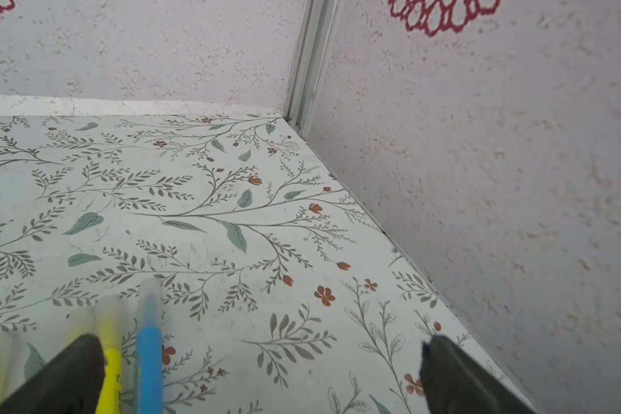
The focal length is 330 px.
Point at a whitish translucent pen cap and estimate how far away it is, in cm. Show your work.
Position in the image: (110, 314)
Edges: (109, 295), (109, 348)
Size in the image = 348 - 295 = 53 px
Real size: about 3.3 cm
Depth = focal length * real size / size in the image = 330 * 3.3 / 53 = 20.5 cm
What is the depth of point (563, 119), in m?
0.25
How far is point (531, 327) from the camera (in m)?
0.28
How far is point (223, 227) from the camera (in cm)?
31.3
